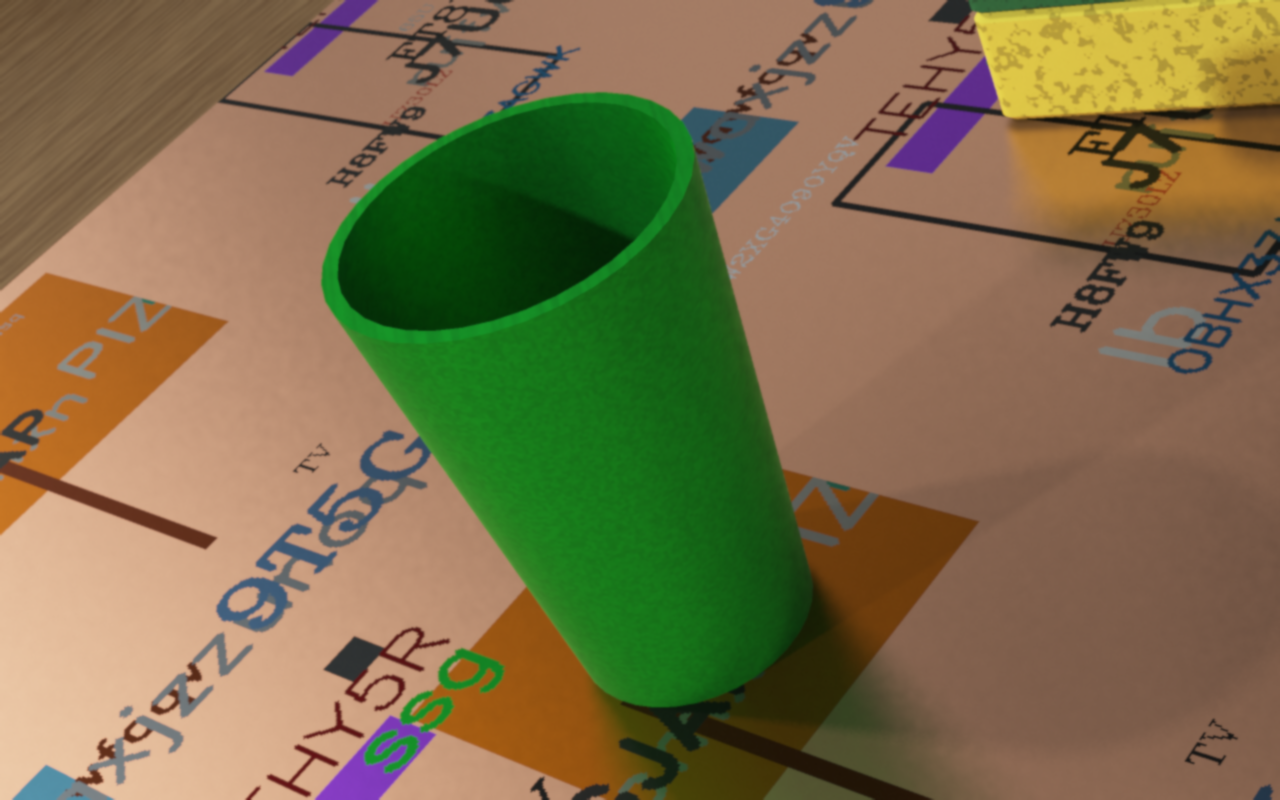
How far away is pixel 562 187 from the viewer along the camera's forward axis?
1.390 feet

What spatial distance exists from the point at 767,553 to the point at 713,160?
0.564ft

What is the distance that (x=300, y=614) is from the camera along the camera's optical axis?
0.492m

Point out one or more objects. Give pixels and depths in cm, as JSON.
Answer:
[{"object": "cup", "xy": [586, 384], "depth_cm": 37.7}]

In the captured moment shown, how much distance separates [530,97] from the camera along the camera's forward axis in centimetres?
62.5

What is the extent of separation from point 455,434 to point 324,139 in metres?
0.276

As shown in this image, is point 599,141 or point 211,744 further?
point 211,744

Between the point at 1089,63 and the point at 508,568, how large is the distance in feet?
0.556

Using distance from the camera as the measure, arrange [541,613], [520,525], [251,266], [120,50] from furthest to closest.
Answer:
[120,50], [251,266], [541,613], [520,525]

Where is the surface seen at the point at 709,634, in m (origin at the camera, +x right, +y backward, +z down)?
(0.012, -0.420, 0.042)

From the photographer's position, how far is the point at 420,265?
1.377 feet

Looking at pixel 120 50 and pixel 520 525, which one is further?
pixel 120 50

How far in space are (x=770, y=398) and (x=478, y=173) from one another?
0.099 m

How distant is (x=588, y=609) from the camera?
41.6cm

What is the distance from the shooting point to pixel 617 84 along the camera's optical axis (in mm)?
614

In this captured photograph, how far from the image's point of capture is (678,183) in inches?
14.99

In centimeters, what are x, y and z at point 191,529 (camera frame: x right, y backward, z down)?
(-10.0, -52.9, 2.9)

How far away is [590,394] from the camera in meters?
0.379
